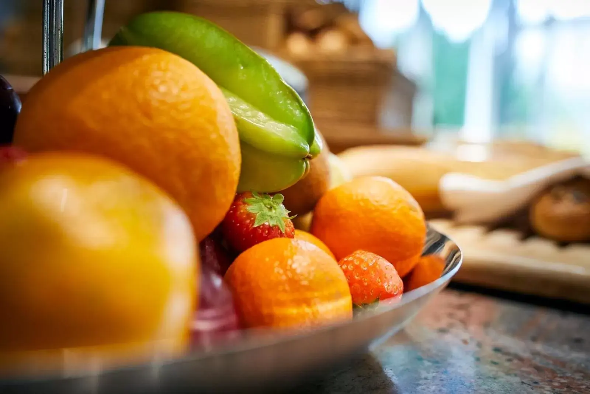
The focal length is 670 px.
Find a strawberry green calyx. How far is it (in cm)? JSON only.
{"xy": [268, 209], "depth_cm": 31.8}
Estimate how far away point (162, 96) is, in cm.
24.9
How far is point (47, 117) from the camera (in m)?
0.246
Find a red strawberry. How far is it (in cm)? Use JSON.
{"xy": [256, 220], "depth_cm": 31.0}
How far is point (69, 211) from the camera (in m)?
0.210
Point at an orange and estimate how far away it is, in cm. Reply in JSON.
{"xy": [141, 124], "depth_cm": 24.3}
